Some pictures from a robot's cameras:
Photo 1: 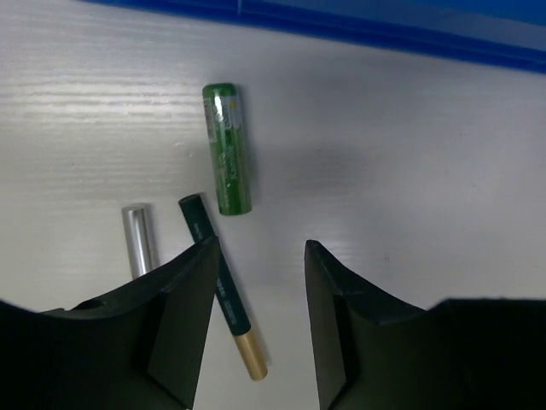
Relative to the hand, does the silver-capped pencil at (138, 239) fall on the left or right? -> Left.
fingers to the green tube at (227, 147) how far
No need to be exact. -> 55 mm.
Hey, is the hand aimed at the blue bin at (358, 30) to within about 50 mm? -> No.
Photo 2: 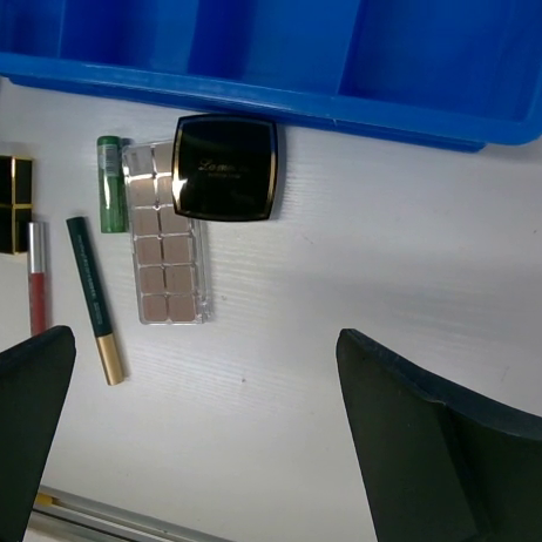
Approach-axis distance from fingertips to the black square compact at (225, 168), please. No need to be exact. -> 157 mm.
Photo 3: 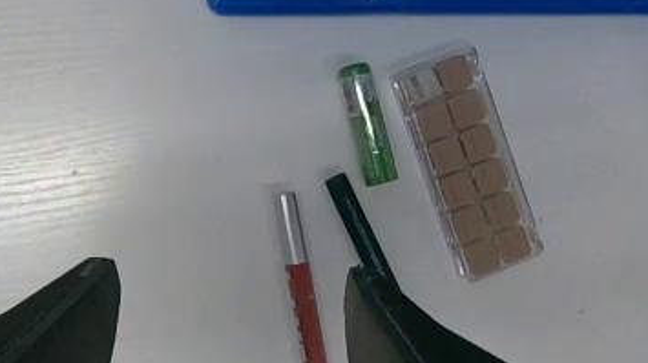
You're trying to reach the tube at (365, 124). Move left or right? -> Right.
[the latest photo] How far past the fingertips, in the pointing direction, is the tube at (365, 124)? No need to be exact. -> 203 mm.
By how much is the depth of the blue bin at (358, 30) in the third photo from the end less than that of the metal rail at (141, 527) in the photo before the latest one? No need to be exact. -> 223 mm.
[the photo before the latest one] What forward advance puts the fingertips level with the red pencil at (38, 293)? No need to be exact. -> 142 mm.
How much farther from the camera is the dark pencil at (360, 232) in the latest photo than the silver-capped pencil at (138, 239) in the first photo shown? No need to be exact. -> 216 mm.
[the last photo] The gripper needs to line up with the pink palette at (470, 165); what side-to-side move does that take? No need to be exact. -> 128 mm right.
